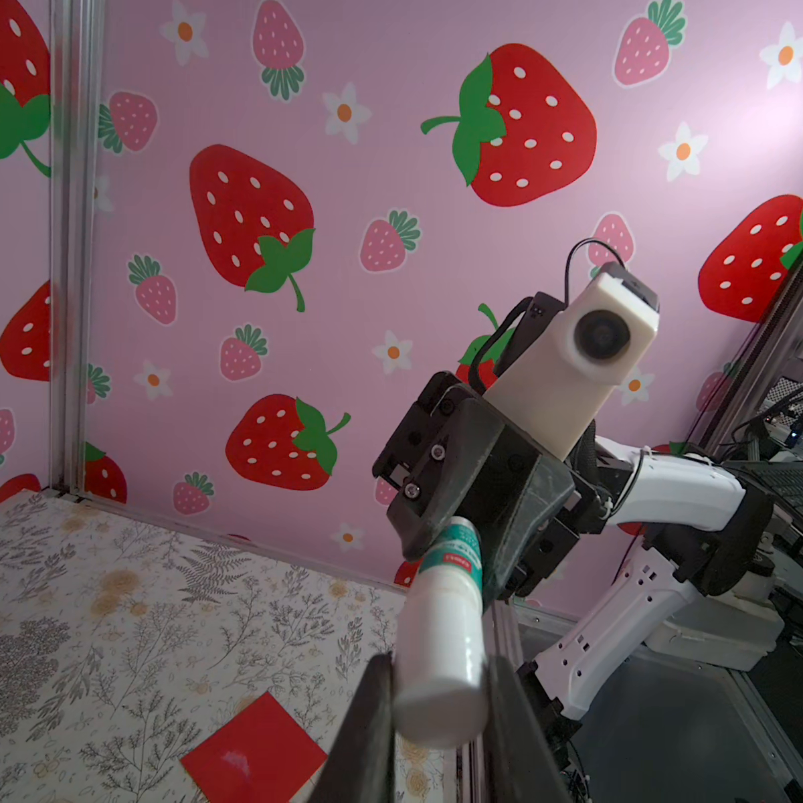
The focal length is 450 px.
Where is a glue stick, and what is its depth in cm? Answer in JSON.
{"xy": [437, 695], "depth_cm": 8.1}
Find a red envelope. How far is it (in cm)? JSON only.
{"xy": [259, 759], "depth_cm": 48.0}
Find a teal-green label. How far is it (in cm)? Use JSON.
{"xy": [455, 550], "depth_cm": 12.8}
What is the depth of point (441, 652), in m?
0.086
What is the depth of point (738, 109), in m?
0.566
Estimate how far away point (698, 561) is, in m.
0.441
